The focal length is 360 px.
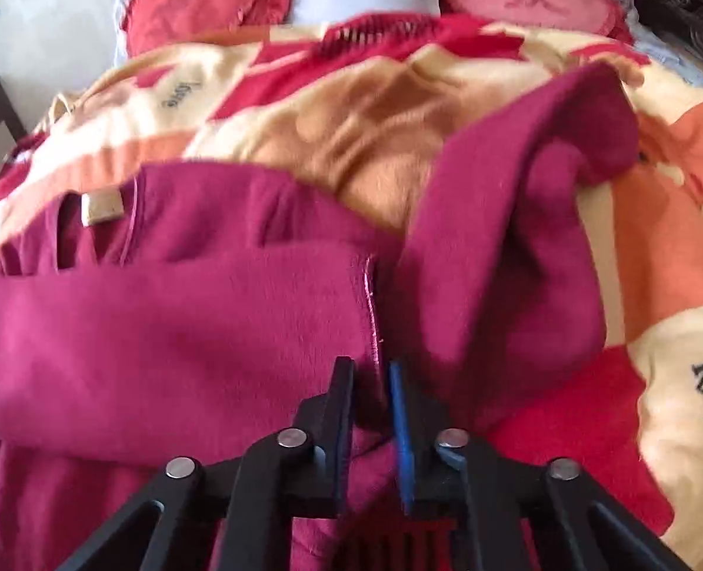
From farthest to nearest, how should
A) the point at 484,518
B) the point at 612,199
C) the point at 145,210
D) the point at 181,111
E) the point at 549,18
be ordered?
1. the point at 549,18
2. the point at 181,111
3. the point at 145,210
4. the point at 612,199
5. the point at 484,518

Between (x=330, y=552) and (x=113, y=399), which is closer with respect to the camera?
(x=330, y=552)

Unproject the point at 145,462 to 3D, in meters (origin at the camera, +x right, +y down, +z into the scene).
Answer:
(-0.102, 0.086, 0.141)

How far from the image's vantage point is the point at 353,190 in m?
0.168

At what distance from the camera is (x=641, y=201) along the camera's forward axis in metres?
0.166

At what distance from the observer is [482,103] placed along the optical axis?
0.188 m

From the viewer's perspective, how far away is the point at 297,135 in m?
0.192

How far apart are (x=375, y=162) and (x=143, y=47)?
2.314ft

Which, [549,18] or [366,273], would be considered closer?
[366,273]

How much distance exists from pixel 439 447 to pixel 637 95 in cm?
40.8

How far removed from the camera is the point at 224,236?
0.177 meters

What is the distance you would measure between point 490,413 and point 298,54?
35.7cm

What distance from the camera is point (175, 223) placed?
183mm

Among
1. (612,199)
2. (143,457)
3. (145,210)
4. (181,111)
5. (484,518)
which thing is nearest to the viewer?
(484,518)

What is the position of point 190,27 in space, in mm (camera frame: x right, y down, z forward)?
(-309, -472, 495)

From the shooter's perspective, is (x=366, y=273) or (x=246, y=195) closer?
(x=366, y=273)

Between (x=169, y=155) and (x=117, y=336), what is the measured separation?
13.4 cm

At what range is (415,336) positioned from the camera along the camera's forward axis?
11.8 cm

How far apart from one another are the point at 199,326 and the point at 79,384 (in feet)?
0.288

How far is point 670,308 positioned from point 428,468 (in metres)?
0.175

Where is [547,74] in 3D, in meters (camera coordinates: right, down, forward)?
(0.147, -0.161, 0.212)

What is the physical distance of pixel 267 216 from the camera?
0.162 m

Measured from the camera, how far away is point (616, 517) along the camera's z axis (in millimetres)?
43
